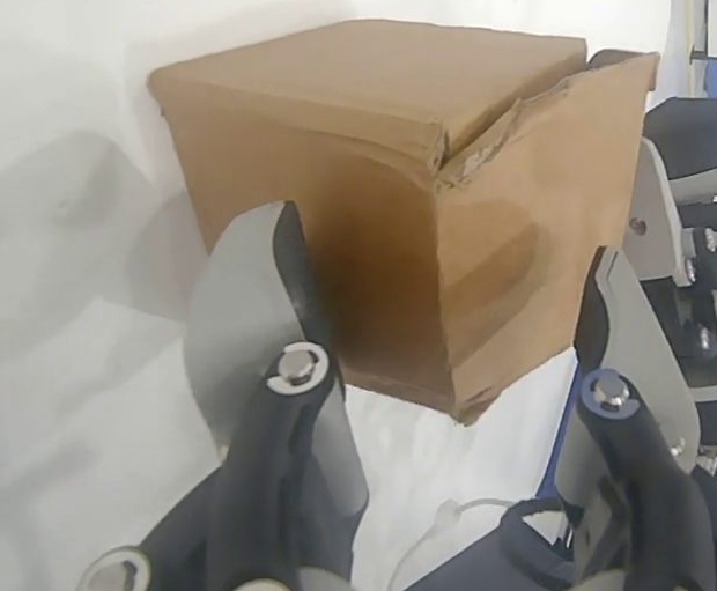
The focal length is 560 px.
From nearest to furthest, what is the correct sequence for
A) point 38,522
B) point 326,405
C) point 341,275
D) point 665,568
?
point 665,568
point 326,405
point 341,275
point 38,522

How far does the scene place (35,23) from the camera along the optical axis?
11.7 centimetres

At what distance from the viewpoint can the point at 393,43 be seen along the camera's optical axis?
14.3 cm

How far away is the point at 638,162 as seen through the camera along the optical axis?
0.149 metres

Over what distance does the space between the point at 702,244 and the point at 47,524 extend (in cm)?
20.2

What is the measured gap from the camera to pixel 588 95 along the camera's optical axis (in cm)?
11.2

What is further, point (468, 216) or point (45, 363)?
point (45, 363)

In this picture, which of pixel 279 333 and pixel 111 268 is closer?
pixel 279 333

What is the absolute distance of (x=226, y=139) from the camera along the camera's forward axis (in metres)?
0.129

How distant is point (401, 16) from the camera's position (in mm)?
203

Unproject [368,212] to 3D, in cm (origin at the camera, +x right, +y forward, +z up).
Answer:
(0.2, 11.1, 1.7)

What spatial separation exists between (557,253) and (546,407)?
0.462 meters

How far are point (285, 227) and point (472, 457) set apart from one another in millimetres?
323

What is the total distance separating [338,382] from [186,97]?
3.01 inches

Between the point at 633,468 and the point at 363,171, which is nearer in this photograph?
the point at 633,468

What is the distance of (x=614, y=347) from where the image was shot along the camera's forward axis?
98 mm

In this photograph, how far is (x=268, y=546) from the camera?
73 millimetres

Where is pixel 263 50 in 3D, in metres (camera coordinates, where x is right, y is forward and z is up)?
(-0.025, 0.148, 0.064)

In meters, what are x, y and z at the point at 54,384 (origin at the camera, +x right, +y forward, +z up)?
(-0.069, 0.142, -0.020)

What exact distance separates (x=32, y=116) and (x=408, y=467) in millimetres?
248

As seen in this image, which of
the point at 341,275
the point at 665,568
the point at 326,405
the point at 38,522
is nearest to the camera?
the point at 665,568

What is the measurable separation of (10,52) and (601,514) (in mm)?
136

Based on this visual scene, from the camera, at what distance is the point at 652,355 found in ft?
0.315
